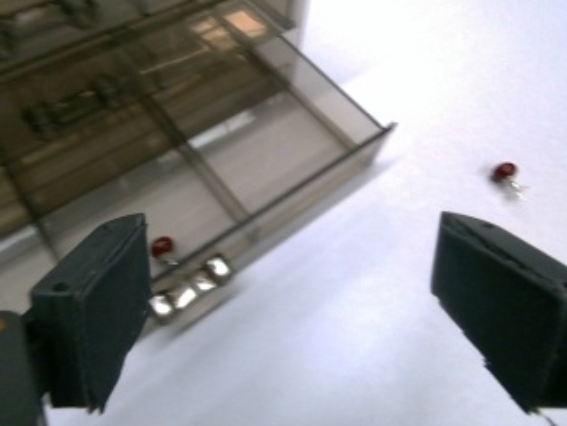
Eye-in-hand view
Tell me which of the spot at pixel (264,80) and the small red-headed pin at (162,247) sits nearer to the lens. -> the small red-headed pin at (162,247)
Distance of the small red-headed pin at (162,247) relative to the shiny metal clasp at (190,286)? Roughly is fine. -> approx. 23 mm
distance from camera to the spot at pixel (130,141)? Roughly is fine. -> approx. 174 mm
